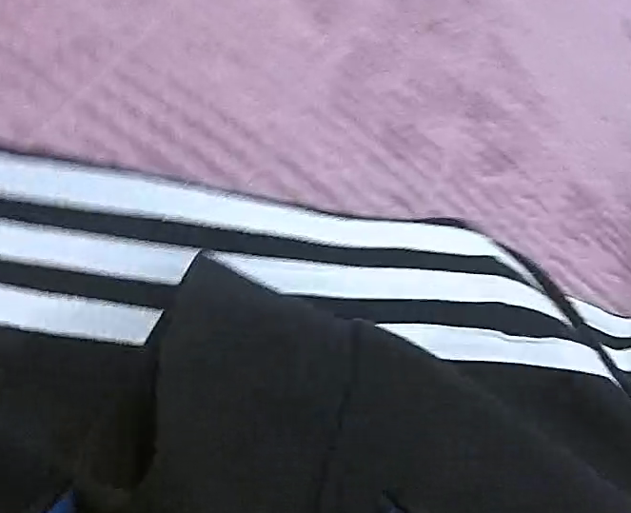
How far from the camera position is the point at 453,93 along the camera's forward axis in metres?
0.321

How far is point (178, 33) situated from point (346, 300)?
117mm

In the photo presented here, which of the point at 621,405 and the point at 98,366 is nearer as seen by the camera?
the point at 98,366

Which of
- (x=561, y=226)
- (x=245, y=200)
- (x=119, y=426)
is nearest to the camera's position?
(x=119, y=426)

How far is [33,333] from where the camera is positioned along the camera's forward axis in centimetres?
16.8

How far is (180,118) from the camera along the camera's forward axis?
232 mm

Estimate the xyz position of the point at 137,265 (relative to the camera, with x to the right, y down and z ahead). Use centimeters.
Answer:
(-4.8, 0.2, 19.0)

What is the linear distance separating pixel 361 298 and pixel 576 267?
0.443ft

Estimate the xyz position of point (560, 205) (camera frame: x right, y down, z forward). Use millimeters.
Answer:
(116, -26, 323)

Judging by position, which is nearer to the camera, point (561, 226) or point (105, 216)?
point (105, 216)

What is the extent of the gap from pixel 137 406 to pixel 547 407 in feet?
0.482

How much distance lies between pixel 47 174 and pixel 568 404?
0.193 metres

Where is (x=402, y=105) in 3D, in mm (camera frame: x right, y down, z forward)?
(37, -64, 297)

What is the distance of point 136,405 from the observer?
0.548 ft

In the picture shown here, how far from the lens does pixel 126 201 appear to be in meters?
0.197

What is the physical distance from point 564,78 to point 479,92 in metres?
0.098

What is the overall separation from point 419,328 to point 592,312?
108 mm

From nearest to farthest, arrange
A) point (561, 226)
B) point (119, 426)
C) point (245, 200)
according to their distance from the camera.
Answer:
point (119, 426) < point (245, 200) < point (561, 226)

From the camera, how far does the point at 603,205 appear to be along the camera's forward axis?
0.349 metres

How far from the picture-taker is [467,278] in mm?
241

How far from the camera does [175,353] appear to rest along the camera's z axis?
0.169 m

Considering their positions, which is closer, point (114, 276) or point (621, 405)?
point (114, 276)

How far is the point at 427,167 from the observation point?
0.283 m
